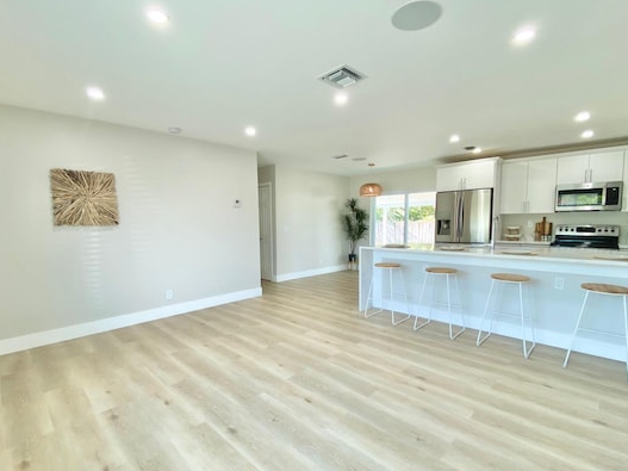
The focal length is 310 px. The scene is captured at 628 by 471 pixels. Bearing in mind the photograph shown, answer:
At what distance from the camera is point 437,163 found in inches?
266

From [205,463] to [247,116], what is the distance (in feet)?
10.8

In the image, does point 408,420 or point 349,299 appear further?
point 349,299

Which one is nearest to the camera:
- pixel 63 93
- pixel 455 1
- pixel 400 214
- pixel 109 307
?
pixel 455 1

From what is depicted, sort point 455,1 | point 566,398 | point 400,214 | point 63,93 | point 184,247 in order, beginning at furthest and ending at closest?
point 400,214
point 184,247
point 63,93
point 566,398
point 455,1

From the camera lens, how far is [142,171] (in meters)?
4.16

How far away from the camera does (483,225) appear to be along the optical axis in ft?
18.5

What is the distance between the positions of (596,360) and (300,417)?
2.93 m

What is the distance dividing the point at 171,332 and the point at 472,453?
3.36 m

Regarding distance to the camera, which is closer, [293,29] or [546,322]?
[293,29]

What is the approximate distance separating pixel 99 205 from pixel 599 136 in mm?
6860

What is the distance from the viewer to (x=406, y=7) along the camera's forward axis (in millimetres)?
1874

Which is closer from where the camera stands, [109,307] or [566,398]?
[566,398]

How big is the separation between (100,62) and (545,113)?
4.41m

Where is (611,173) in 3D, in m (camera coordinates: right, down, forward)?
(4.41, -0.91, 4.73)

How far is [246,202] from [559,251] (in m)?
4.50

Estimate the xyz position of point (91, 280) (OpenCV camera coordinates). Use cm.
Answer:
(-268, 55, 374)

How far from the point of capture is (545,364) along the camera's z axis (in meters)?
2.91

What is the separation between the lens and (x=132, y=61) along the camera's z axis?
244 centimetres

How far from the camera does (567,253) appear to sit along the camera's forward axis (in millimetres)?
3633

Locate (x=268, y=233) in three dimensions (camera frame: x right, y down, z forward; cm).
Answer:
(-100, -4, 691)

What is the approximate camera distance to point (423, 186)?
7.33 metres

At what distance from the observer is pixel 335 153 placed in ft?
18.5
